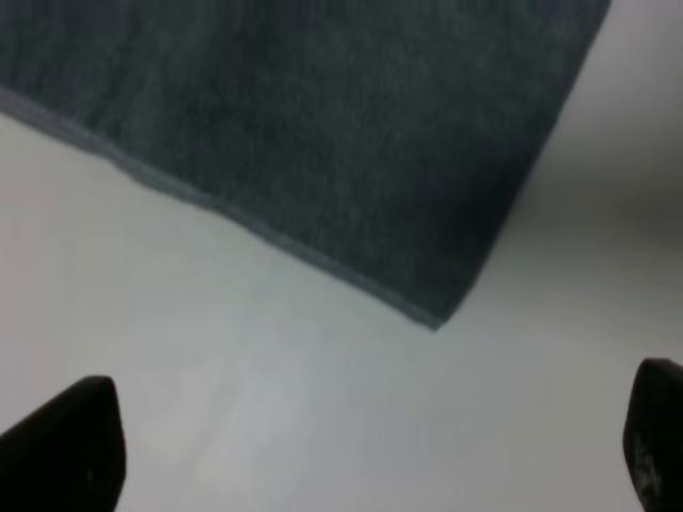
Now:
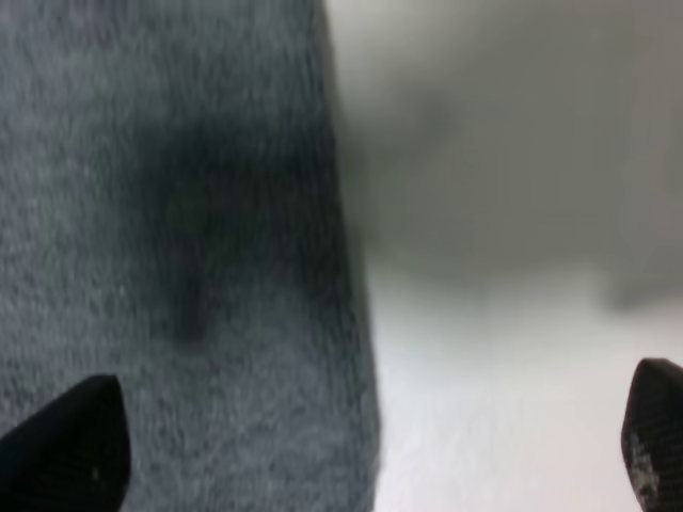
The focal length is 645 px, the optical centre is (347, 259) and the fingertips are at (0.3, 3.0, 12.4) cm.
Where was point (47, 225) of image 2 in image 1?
[387, 82]
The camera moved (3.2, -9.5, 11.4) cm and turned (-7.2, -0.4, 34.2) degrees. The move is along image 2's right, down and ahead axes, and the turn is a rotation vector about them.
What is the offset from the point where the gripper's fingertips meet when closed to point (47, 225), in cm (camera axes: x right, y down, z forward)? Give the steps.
Match in image 1: (387, 82)
Lens distortion: small
Without the rotation = (387, 82) rotated by (7.2, 0.4, -34.2) degrees = (258, 3)
Shift in y = 3 - 225 = -222 px
Pixels from centre = 3 - 259 = -256 px
Depth = (focal length * move down - pixels from centre * move ahead) / shift = (645 * (-9.5) - (-256) * 11.4) / (-222) = (-6127.5 - (-2918.4)) / (-222) = -3209.1 / (-222) = 14.5 cm
Right of the camera = (x - centre x) * depth / focal length = (47 - 347) * 14.5 / 645 = -6.7 cm
Down from the camera = (y - centre y) * depth / focal length = (225 - 259) * 14.5 / 645 = -0.8 cm
From the fingertips = (right, down, depth) - fingertips = (-6.7, -0.8, 14.5) - (0.3, 3.0, 12.4) = (-7.0, -3.8, 2.1) cm
If I closed now, would that point be between the fingertips? no
